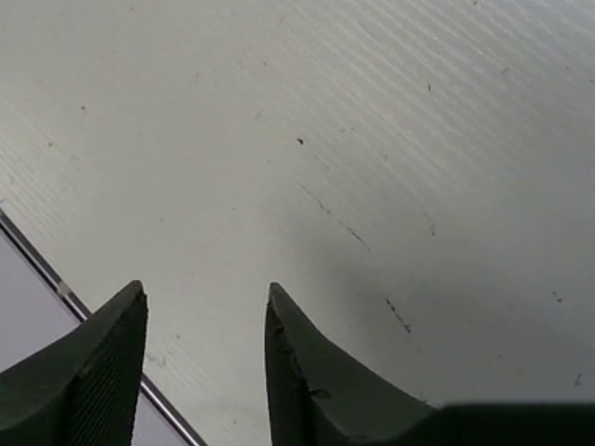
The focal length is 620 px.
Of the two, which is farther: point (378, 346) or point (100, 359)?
point (378, 346)

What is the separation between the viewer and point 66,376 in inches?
3.37

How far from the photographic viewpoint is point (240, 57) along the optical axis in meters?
0.245

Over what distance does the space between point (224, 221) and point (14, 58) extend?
147 millimetres

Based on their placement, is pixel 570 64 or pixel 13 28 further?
pixel 13 28

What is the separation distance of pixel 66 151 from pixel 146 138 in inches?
2.24

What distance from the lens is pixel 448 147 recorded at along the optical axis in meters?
0.219

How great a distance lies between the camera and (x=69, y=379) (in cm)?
8.4

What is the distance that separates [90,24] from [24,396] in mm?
238

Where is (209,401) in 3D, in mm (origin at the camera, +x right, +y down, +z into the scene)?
(-46, 93, 314)

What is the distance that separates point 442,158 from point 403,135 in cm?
1.6

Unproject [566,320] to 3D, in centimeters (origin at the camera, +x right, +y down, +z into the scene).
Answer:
(9.0, 3.3, 21.8)

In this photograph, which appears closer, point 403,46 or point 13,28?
point 403,46

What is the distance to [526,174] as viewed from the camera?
0.209 meters

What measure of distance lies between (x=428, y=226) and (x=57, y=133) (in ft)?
0.641

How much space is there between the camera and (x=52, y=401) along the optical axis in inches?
2.97

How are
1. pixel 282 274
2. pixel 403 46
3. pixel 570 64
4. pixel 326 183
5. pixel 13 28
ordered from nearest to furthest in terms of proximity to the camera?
pixel 570 64
pixel 403 46
pixel 326 183
pixel 282 274
pixel 13 28

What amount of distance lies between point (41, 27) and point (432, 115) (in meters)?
0.197

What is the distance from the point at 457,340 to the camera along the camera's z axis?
0.238 m

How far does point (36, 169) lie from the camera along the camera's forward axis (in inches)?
12.81

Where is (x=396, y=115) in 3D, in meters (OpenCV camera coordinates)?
(0.035, -0.038, 0.224)

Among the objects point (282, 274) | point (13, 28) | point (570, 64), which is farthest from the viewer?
point (13, 28)

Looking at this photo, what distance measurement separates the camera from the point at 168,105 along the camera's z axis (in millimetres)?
270
